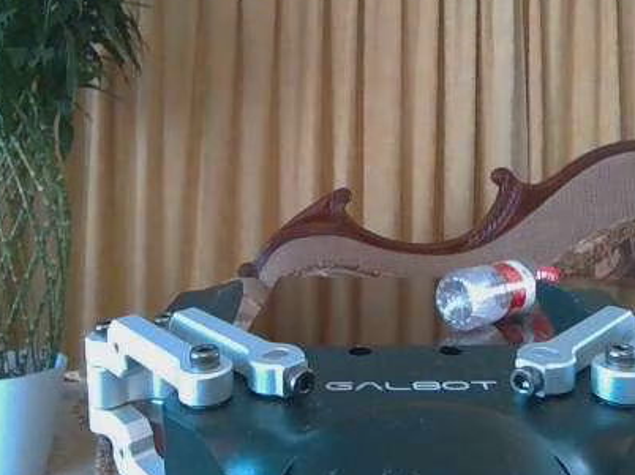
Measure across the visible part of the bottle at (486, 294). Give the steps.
Real size: about 6.0 cm
Endpoints: (479, 266), (493, 321)
Apparent size = sqrt((493 - 479)^2 + (321 - 266)^2) = 57 px
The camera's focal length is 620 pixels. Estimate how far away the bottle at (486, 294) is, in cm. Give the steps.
Distance = focal length * real size / apparent size = 620 * 6.0 / 57 = 65.3 cm
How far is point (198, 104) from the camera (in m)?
2.62
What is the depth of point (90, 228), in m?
2.54
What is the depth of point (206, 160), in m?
2.62
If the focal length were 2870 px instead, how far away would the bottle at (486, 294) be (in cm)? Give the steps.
Distance = focal length * real size / apparent size = 2870 * 6.0 / 57 = 302.1 cm
